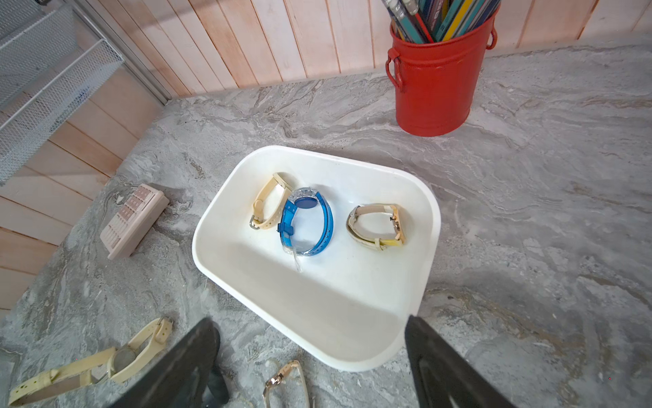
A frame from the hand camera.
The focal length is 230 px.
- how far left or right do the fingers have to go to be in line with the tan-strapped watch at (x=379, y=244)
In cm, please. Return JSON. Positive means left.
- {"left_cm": -6.8}
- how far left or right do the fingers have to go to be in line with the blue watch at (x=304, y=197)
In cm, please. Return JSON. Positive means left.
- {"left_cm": 1.3}
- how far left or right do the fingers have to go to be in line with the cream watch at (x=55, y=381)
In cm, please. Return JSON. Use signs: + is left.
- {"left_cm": 30.1}
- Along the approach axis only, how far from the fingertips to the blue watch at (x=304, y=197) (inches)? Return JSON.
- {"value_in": 7.6}
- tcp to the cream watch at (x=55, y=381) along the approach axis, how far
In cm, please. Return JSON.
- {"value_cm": 8.5}
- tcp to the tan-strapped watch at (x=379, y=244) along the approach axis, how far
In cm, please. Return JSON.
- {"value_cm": 13.3}
